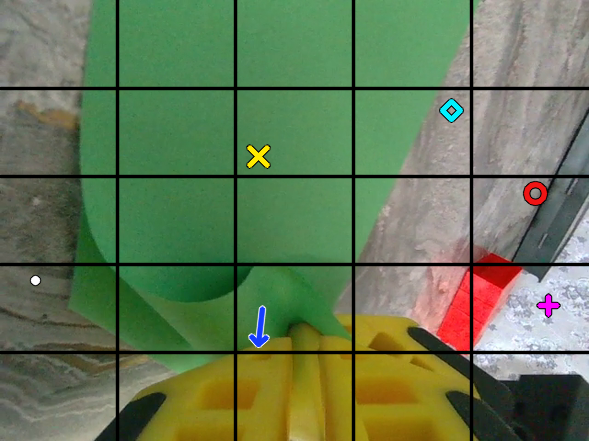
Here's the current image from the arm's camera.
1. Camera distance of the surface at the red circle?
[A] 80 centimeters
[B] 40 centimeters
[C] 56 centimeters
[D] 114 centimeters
[B] 40 centimeters
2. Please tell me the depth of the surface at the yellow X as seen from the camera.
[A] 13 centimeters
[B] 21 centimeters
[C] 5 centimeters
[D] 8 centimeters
[D] 8 centimeters
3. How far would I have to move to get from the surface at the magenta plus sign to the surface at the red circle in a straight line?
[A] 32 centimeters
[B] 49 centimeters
[A] 32 centimeters
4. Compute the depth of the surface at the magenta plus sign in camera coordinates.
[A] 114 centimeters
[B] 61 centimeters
[B] 61 centimeters
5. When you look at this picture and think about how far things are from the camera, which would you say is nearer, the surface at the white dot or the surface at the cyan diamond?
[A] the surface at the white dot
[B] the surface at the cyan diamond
[A] the surface at the white dot
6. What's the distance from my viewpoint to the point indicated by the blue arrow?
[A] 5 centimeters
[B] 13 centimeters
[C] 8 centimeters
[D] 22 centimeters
[C] 8 centimeters
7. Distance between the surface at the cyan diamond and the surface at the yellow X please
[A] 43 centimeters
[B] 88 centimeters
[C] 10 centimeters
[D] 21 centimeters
[C] 10 centimeters
